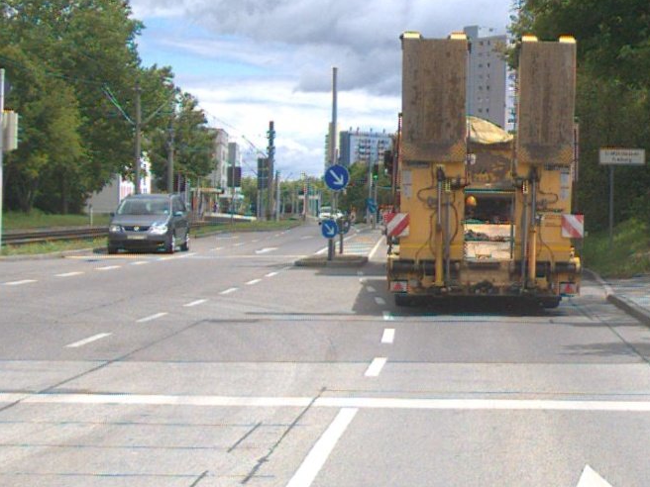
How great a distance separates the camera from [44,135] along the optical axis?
82.6 metres

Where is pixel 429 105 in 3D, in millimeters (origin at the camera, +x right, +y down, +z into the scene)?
(1308, -1664, 20148)

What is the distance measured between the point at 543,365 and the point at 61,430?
18.0ft

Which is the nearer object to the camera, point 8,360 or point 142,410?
point 142,410

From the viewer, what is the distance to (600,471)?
9.17m

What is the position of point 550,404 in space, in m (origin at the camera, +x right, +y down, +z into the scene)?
(1.72, 1.18, 12.18)

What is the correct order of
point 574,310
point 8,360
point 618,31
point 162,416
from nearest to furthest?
point 162,416 → point 8,360 → point 574,310 → point 618,31

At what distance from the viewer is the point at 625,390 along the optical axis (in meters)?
13.1

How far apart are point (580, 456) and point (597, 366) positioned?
524 centimetres

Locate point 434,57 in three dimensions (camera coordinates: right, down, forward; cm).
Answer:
(137, -222, 2010)

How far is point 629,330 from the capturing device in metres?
18.9

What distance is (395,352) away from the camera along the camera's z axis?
53.0 feet

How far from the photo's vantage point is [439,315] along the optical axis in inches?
819

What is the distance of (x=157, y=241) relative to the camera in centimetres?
4472

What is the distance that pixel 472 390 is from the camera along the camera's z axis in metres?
13.1

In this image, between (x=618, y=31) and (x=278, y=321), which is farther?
(x=618, y=31)

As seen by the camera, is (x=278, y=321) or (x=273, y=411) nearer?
(x=273, y=411)

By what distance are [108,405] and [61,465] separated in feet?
8.59

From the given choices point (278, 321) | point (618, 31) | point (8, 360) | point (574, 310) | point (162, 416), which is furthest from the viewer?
point (618, 31)

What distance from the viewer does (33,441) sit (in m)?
10.6

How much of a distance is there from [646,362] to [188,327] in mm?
6128

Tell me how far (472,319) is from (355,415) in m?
8.44

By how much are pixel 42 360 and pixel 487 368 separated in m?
4.24
